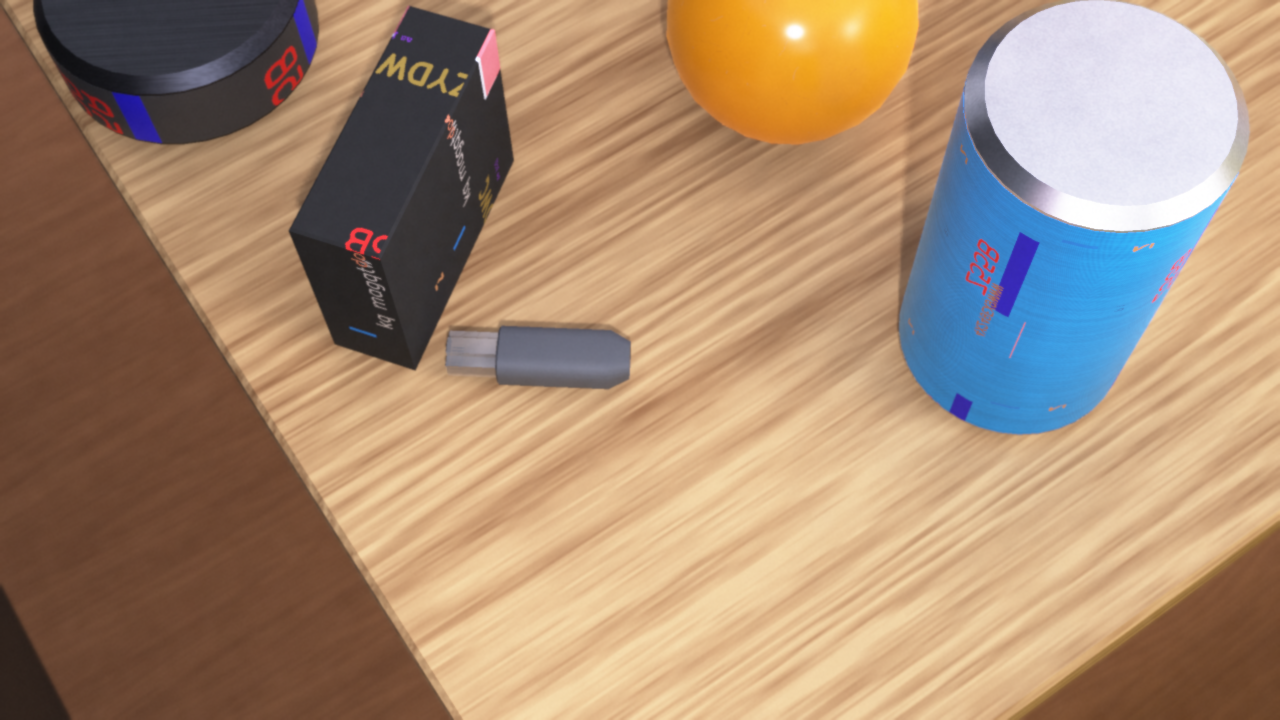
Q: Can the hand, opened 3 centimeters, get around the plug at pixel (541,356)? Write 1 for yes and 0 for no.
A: 1
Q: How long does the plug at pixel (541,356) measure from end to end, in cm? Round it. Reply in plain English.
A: 5 centimeters, roughly.
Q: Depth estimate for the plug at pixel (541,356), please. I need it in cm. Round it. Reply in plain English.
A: About 46 centimeters.
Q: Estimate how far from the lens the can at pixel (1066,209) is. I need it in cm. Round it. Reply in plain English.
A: It's about 35 centimeters away.
